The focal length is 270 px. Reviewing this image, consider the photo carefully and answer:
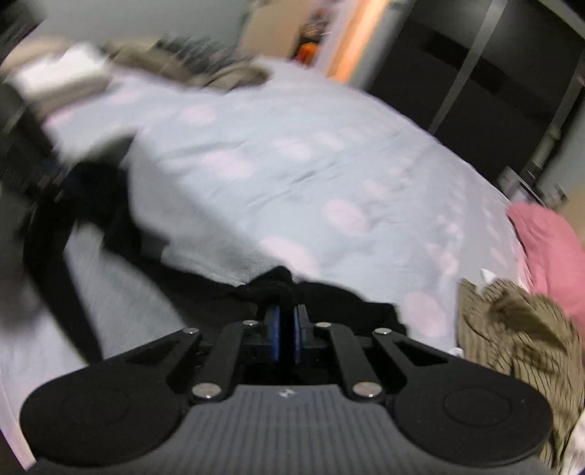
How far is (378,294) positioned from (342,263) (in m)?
0.056

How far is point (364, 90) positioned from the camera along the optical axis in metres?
2.225

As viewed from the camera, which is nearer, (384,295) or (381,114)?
(384,295)

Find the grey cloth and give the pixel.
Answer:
(128, 299)

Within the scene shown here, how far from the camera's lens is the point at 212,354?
72mm

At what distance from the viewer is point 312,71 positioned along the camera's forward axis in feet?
4.364

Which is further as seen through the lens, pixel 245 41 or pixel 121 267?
pixel 245 41

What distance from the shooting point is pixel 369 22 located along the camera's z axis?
9.378 feet

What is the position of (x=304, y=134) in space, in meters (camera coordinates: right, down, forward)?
(0.031, -0.235, 0.542)

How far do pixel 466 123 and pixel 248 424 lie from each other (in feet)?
8.459

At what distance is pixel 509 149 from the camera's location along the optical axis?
65.28 inches

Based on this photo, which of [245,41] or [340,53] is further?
[340,53]

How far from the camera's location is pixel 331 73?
338.7cm

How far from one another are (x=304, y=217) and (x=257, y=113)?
1.081 ft

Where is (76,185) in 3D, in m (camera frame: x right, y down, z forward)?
(-0.185, -0.053, 0.181)

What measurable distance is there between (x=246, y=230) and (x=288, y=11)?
2701 millimetres

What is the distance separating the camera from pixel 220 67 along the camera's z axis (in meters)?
0.563

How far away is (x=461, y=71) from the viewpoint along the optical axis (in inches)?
63.45
